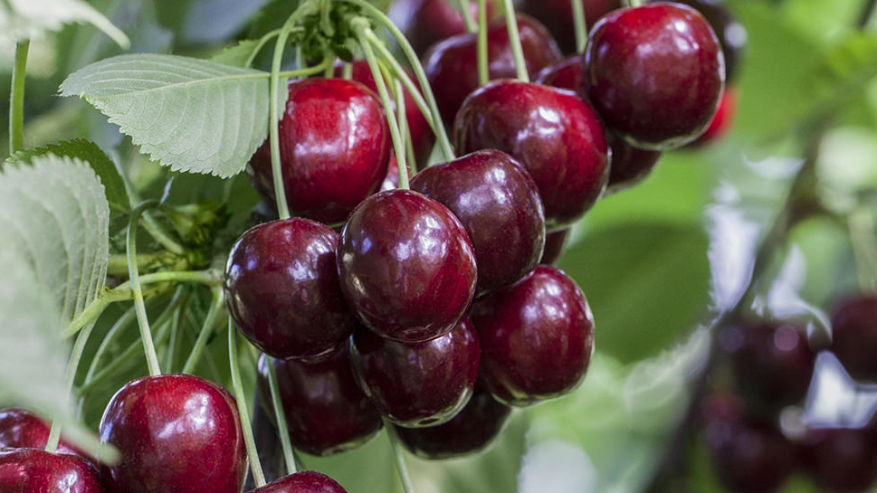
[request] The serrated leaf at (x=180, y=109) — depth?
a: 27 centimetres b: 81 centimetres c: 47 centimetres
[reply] a: 27 centimetres
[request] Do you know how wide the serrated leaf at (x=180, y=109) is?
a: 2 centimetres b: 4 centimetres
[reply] a: 2 centimetres
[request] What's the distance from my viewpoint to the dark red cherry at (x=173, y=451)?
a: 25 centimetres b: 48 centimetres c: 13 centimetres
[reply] a: 25 centimetres
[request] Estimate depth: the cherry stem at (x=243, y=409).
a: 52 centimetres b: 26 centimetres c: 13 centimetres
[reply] b: 26 centimetres
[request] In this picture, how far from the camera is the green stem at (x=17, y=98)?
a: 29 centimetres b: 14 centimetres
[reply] a: 29 centimetres
